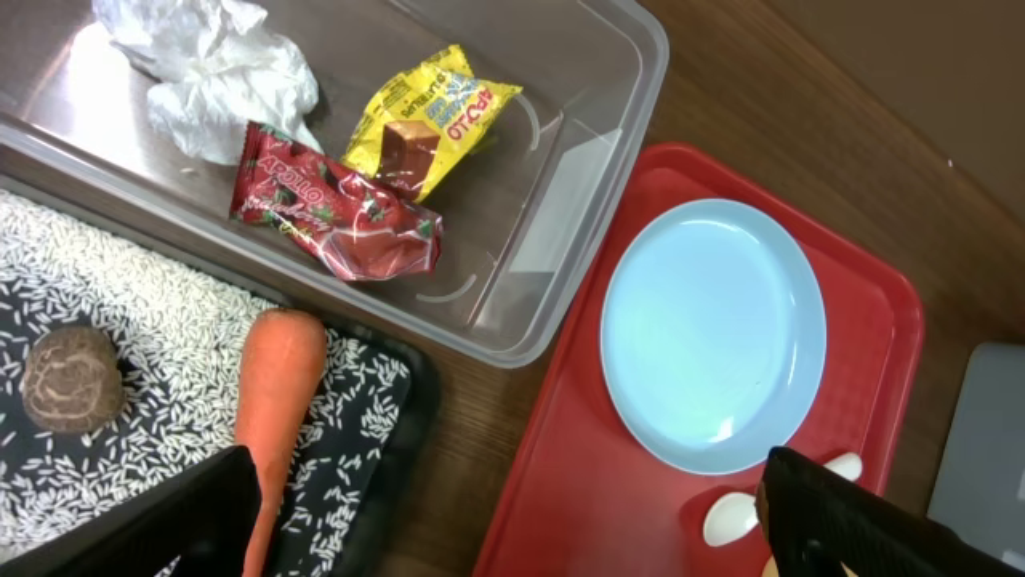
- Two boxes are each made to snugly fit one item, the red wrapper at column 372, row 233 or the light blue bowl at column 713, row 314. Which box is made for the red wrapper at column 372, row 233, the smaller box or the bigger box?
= the smaller box
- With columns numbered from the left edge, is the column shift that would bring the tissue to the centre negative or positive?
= positive
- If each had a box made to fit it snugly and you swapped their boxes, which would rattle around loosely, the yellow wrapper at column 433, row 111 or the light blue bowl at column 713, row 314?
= the yellow wrapper
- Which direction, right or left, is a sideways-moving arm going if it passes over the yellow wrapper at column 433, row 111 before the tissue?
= left
